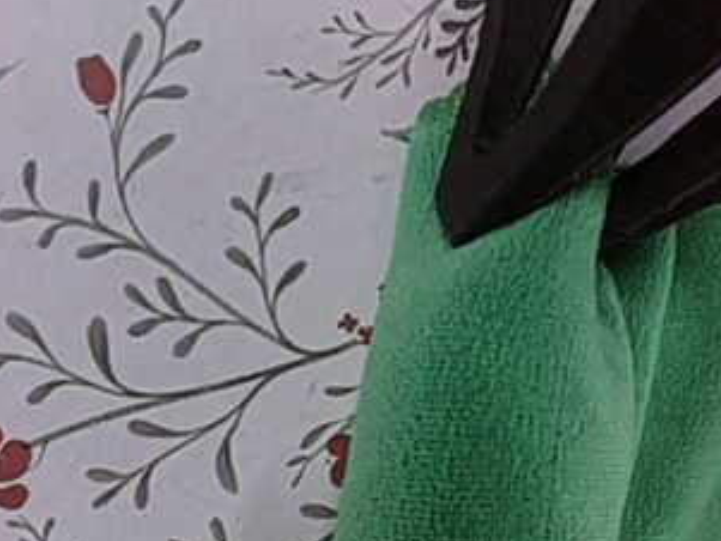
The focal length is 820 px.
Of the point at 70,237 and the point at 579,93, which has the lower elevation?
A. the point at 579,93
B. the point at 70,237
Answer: B
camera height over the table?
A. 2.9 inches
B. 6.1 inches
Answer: B
